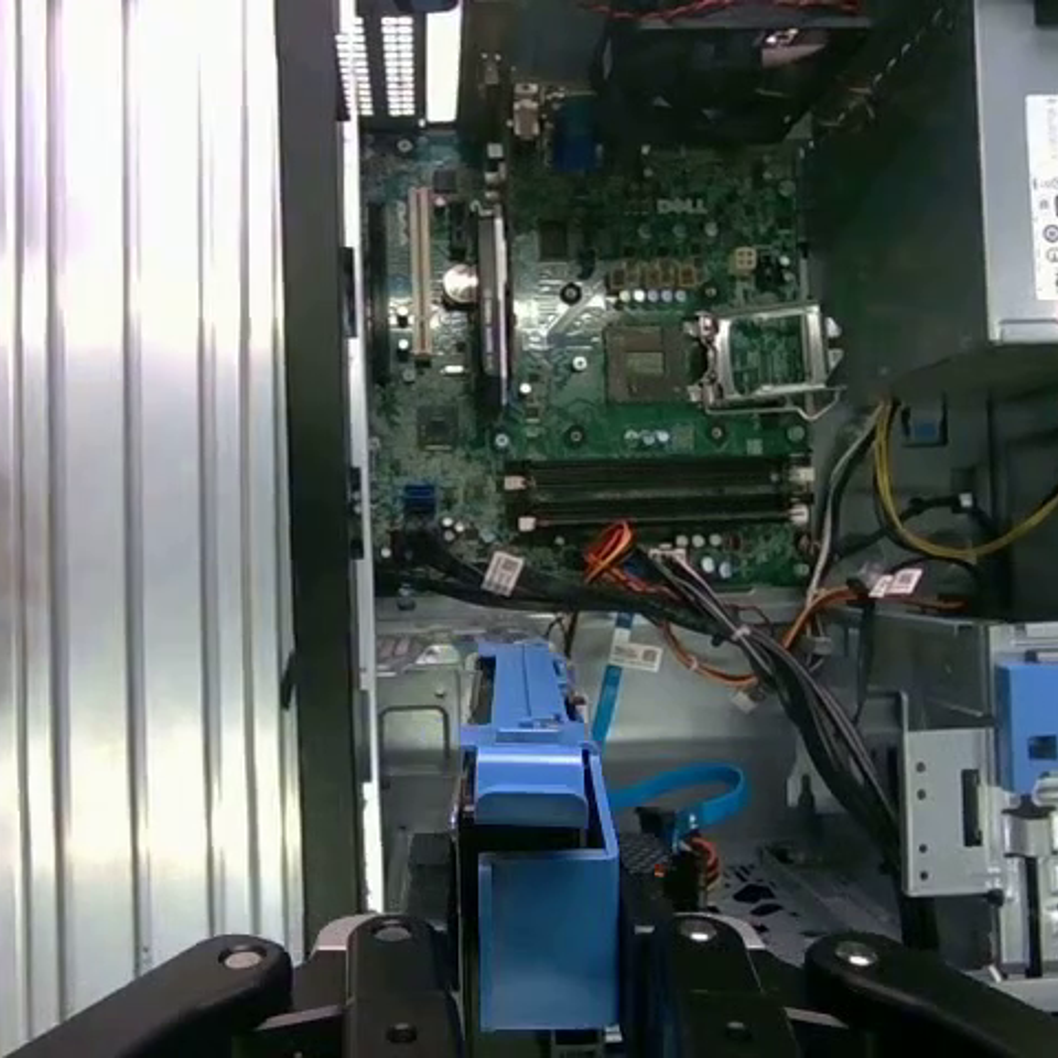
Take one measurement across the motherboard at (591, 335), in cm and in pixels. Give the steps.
Physical size ≈ 20.2 cm
Edges: (581, 546), (601, 163)
Size in the image = √((601 - 581)² + (546 - 163)²) = 384 px
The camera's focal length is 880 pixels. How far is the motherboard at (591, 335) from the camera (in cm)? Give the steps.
Distance from the camera = focal length × physical size / size in the image = 880 × 20.2 / 384 = 46.3 cm
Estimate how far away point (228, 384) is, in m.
0.46
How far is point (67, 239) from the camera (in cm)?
46.1
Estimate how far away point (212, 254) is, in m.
0.47
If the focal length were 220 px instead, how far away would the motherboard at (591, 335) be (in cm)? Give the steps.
Distance from the camera = focal length × physical size / size in the image = 220 × 20.2 / 384 = 11.6 cm
